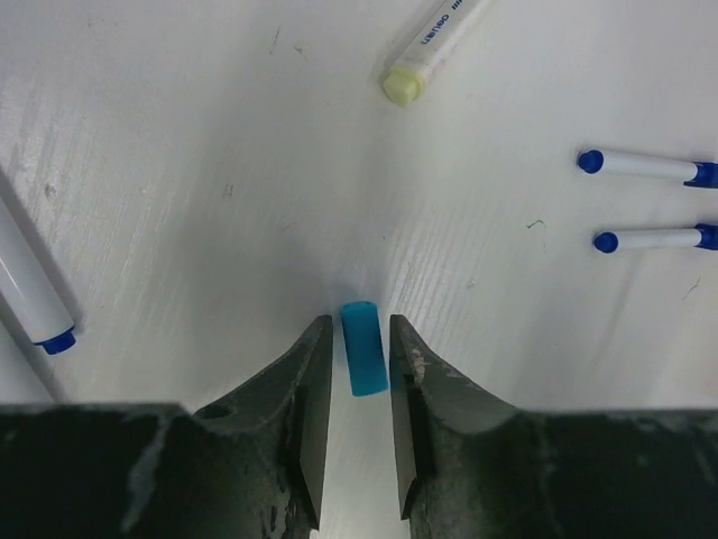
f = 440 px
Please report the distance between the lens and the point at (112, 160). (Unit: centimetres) roughly 11.1 cm
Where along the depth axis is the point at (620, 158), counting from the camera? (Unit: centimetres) roughly 18.4 cm
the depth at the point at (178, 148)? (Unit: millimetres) roughly 117 mm
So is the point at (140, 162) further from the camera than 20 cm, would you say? no
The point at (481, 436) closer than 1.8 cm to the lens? no
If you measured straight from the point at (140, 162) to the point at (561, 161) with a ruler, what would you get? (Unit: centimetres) roughly 15.5 cm
